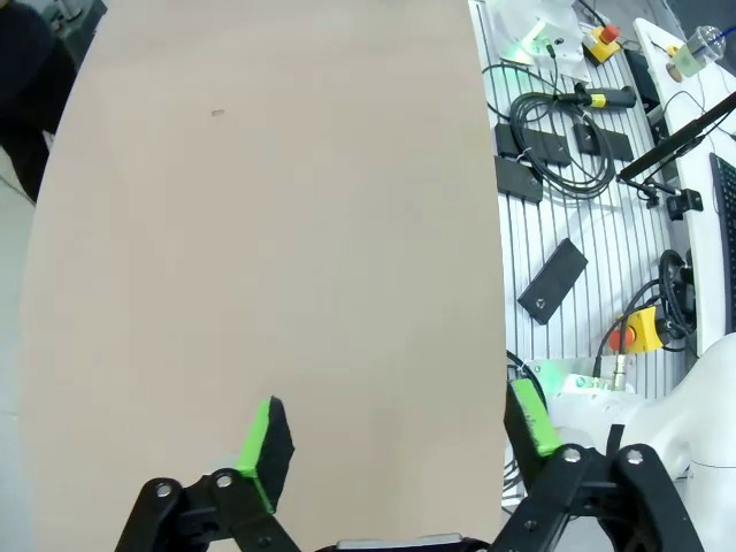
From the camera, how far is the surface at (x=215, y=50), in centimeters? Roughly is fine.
About 48cm.
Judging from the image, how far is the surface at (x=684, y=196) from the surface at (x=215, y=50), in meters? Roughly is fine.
Around 0.88m, point to point.
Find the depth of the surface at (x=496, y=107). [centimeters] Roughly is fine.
Looks like 69cm.
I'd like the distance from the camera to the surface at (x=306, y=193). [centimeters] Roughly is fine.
Somewhere near 47cm.
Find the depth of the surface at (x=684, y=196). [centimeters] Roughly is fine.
Roughly 66cm from the viewpoint.
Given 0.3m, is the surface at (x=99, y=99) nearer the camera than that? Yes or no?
no
